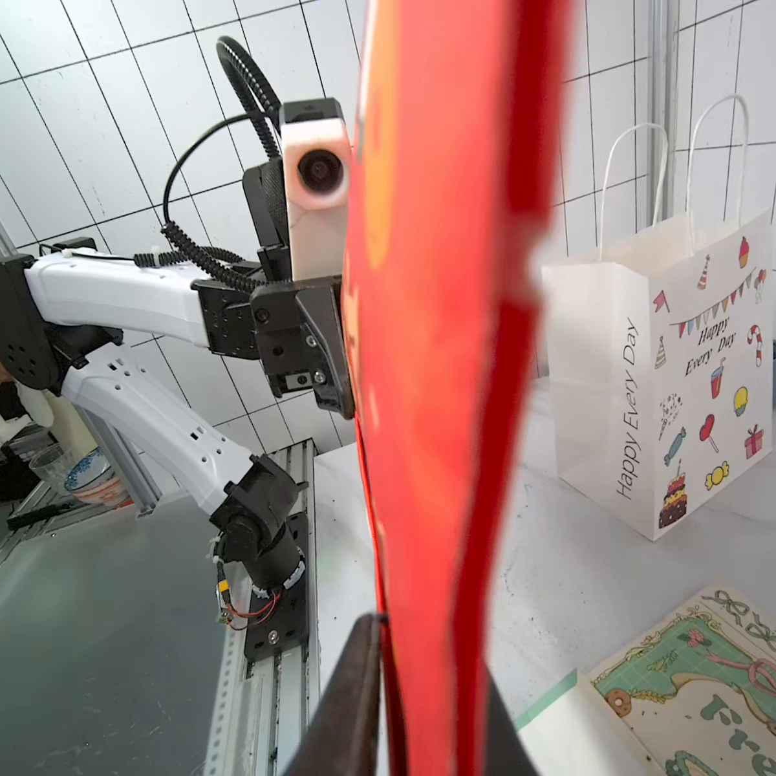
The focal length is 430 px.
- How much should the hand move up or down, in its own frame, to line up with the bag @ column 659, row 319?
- Shift 2.8 cm down.
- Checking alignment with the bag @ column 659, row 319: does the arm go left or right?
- For the bag @ column 659, row 319, it's right.
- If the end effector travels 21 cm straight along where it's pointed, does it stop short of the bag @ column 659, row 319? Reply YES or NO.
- YES
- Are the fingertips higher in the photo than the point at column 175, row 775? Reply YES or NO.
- YES.
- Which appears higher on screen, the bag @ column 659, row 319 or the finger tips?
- In the 2D image, the bag @ column 659, row 319 appears higher than the finger tips.
